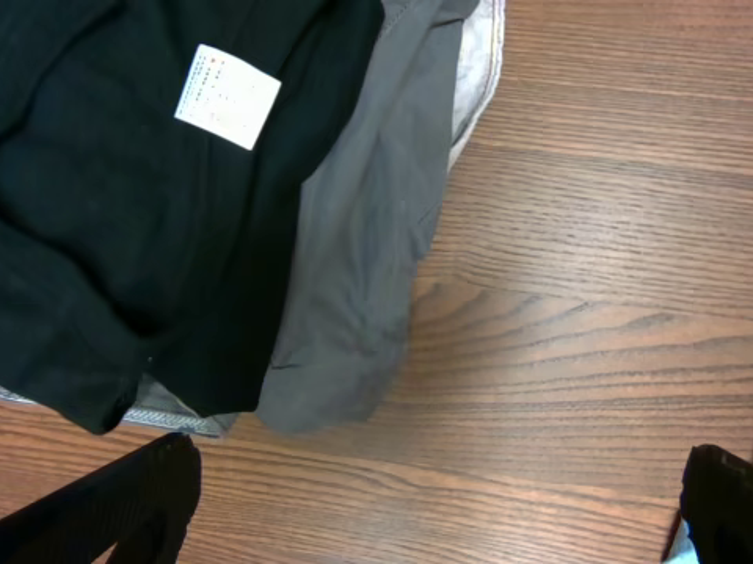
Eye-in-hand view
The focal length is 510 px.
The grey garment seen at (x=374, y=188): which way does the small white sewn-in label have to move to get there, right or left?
Right
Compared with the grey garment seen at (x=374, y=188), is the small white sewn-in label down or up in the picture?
Up
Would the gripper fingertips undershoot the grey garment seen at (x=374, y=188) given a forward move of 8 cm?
Yep
